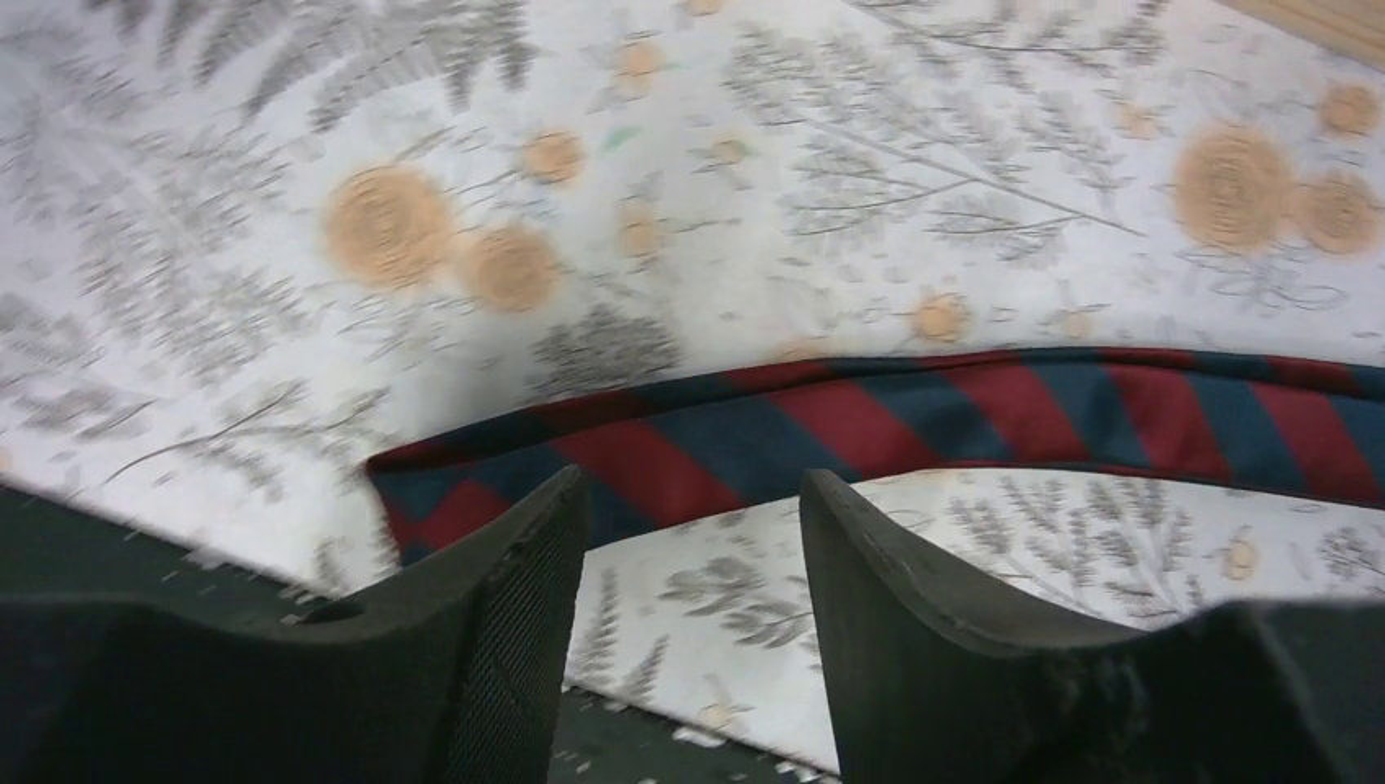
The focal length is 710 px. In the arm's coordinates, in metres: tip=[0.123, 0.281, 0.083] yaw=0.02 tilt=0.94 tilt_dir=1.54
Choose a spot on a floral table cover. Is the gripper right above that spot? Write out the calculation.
Floral table cover: at (387, 219)
Spot straight below the gripper: (684, 474)
Error right in the picture ≈ -0.093 m
Error up in the picture ≈ 0.081 m
Picture right, in the arm's axes = (cos(yaw), sin(yaw)) = (cos(0.02), sin(0.02)) = (1.000, 0.020)
Picture up, in the arm's axes = (-sin(yaw), cos(yaw)) = (-0.020, 1.000)
Move = error right × picture right + error up × picture up = -0.093 × (1.000, 0.020) + 0.081 × (-0.020, 1.000) = (-0.095, 0.079) m
New position = tip + move = (0.123, 0.281) + (-0.095, 0.079) = (0.028, 0.360) m
Distance to move = √((-0.095)² + 0.079²) = 0.124 m
Lined up (within 0.02 m)? 0.124 ≥ 0.02, so no
